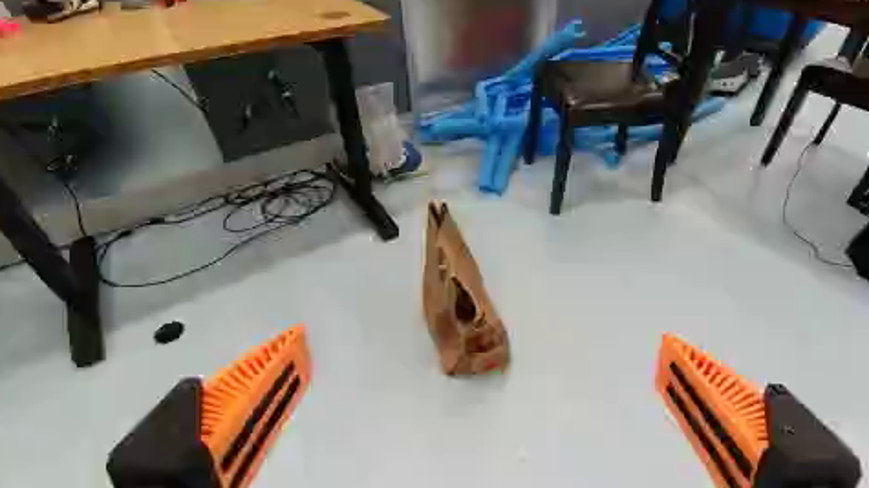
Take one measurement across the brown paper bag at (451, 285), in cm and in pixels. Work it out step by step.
Real size ~ 41.6 cm
Opposite edges: (428, 217), (481, 371)
Apparent size = sqrt((481 - 428)**2 + (371 - 217)**2) = 163 px
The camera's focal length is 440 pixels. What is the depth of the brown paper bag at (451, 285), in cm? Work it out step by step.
Depth = focal length * real size / apparent size = 440 * 41.6 / 163 = 112.3 cm
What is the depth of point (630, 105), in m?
1.442
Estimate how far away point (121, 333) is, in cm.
122.8
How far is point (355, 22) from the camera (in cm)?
108.5
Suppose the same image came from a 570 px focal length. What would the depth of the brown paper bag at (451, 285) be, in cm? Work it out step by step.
Depth = focal length * real size / apparent size = 570 * 41.6 / 163 = 145.5 cm
